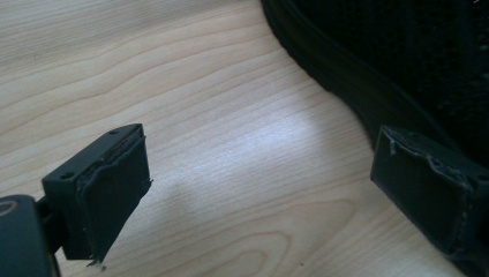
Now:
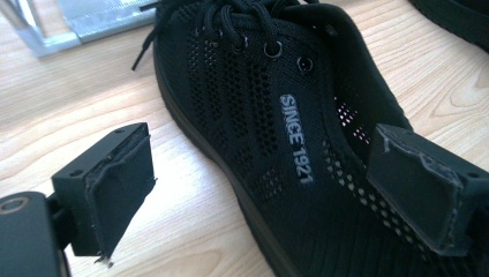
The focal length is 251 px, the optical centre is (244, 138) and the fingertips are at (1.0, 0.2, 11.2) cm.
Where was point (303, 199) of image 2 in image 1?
out of view
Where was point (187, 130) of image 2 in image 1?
[307, 55]
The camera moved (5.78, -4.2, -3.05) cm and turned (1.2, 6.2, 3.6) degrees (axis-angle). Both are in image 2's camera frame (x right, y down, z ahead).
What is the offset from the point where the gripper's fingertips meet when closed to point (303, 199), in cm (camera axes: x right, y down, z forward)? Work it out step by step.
In image 1: out of view, so can't triangulate
Depth by eye ≈ 13.3 cm
Right of the camera = (x − centre x) × depth ÷ focal length = (303 − 244) × 13.3 ÷ 251 = 3.1 cm
Down from the camera = (y − centre y) × depth ÷ focal length = (199 − 138) × 13.3 ÷ 251 = 3.2 cm
From the fingertips = (right, down, depth) − fingertips = (3.1, 3.2, 13.3) − (1.0, 0.2, 11.2) = (2.1, 3.0, 2.1) cm
Would closing now pinch that exact spot? no
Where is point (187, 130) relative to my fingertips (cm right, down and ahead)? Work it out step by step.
In image 1: (307, 55)
Lens distortion: small
Without the rotation = (307, 55) rotated by (-1.2, -6.2, -3.6) degrees = (273, 60)
Shift in x = 273 − 187 = 86 px
Pixels from centre = 273 − 244 = 29 px
Depth = (focal length × move right − pixels from centre × move ahead) ÷ shift = (251 × 5.78 − 29 × (-3.05)) ÷ 86 = (1450.78 − (-88.45)) ÷ 86 = 1539.23 ÷ 86 = 17.9 cm
Right of the camera = (x − centre x) × depth ÷ focal length = (187 − 244) × 17.9 ÷ 251 = -4.1 cm
Down from the camera = (y − centre y) × depth ÷ focal length = (130 − 138) × 17.9 ÷ 251 = -0.6 cm
From the fingertips = (right, down, depth) − fingertips = (-4.1, -0.6, 17.9) − (1.0, 0.2, 11.2) = (-5.1, -0.8, 6.7) cm
Would closing now pinch that exact spot? no
